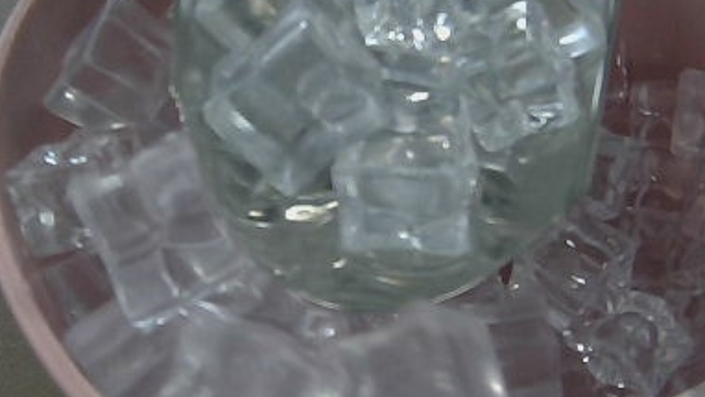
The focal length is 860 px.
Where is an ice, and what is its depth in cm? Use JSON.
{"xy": [113, 80], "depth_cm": 19.5}
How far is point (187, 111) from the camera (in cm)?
18.2
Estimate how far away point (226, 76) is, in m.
0.177
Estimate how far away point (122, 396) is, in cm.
15.4
